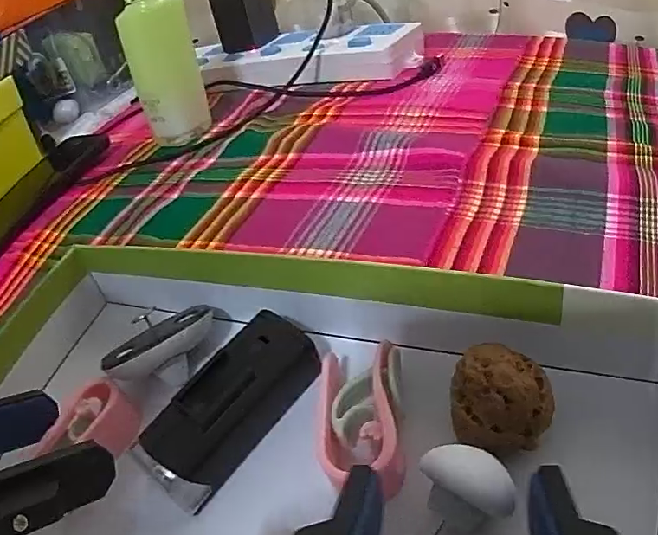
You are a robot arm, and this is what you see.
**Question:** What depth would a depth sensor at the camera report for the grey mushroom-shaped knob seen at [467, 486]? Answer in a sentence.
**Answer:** As far as I can tell, the grey mushroom-shaped knob seen at [467, 486] is 0.110 meters from the camera.

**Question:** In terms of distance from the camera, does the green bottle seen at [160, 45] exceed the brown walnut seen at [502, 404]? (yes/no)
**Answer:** Yes.

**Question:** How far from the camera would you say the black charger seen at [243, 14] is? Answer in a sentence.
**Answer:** The distance from the camera to the black charger seen at [243, 14] is 0.419 meters.

